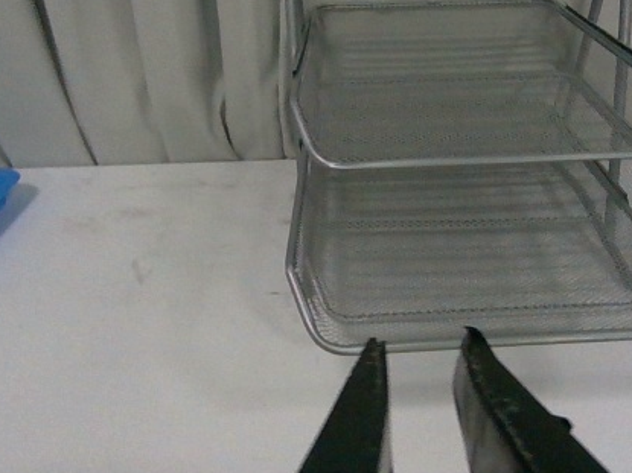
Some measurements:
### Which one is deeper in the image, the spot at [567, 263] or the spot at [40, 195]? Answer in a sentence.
Between the spot at [40, 195] and the spot at [567, 263], the more distant from the lens is the spot at [40, 195].

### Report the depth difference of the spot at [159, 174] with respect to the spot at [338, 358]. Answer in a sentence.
How much farther the spot at [159, 174] is than the spot at [338, 358] from the camera: 29.0 centimetres.

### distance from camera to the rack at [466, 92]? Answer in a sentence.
The z-distance from the camera to the rack at [466, 92] is 69.1 centimetres.

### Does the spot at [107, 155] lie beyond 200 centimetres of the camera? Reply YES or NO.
NO

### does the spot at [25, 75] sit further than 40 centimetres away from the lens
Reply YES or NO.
YES

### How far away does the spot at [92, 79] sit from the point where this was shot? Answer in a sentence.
From where the picture was taken, the spot at [92, 79] is about 69.4 centimetres away.

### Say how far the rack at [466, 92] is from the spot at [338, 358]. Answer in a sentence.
The spot at [338, 358] lies at a distance from the rack at [466, 92] of about 38.1 centimetres.

